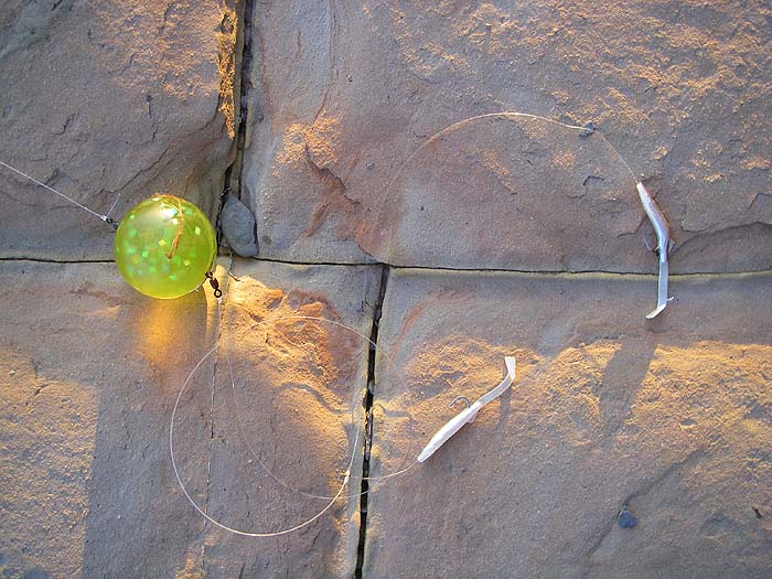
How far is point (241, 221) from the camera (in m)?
0.468
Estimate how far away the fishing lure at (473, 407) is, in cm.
46.2
